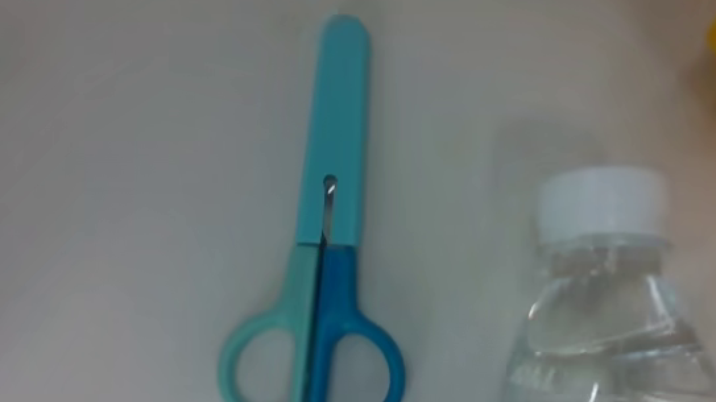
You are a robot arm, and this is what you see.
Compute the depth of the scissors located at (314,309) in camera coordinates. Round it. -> 9 inches
